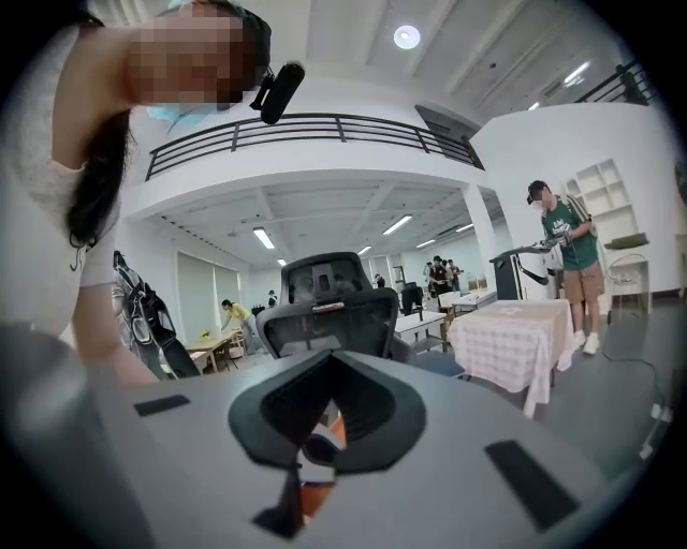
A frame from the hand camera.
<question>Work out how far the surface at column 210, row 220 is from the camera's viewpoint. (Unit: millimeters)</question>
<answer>Roughly 2417mm</answer>
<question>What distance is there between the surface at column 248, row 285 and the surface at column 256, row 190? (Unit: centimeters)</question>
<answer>Roughly 305.9cm</answer>
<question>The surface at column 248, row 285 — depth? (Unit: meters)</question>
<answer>Roughly 4.185m</answer>
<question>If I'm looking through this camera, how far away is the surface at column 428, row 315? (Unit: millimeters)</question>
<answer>Roughly 1686mm</answer>
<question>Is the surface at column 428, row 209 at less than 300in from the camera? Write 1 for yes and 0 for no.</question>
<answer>1</answer>
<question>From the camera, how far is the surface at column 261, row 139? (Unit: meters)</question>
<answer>Roughly 1.768m</answer>
